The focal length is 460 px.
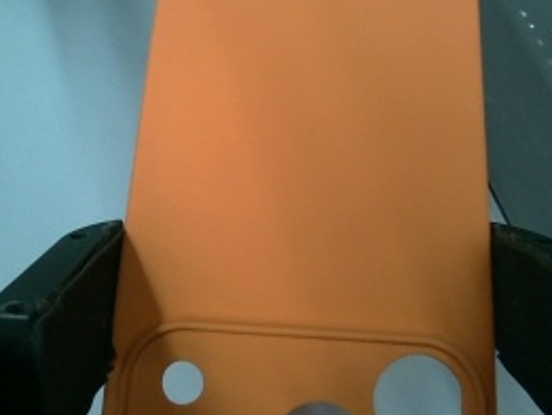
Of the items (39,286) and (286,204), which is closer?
(39,286)

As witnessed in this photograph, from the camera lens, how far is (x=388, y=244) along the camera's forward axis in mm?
82

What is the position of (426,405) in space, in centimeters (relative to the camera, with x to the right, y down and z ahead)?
(4.7, 6.3, 14.7)

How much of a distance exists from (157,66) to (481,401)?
8.3cm

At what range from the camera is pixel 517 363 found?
0.253 ft

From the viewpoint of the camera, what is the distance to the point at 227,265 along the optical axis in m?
0.080

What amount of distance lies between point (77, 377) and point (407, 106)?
0.240ft

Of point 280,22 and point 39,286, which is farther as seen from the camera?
point 280,22

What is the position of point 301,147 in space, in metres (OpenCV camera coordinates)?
(0.005, -0.011, 0.086)

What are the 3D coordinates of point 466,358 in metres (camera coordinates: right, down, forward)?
(0.032, 0.025, 0.078)

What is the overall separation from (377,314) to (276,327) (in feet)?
0.057

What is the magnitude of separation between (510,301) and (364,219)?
0.028 metres

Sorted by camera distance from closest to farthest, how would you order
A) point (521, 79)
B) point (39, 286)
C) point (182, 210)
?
point (39, 286) < point (182, 210) < point (521, 79)

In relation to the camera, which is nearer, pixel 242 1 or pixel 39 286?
pixel 39 286

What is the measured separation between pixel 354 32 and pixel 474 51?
0.024m

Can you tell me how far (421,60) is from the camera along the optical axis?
0.091 m

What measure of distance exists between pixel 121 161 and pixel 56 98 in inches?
1.49

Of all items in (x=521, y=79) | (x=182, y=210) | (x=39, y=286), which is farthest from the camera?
(x=521, y=79)

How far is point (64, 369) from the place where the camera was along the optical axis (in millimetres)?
62

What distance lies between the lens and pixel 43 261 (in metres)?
0.070

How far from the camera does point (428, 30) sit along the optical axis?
0.092 metres

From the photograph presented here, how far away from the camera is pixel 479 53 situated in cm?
9.2

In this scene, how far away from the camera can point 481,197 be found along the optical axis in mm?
85
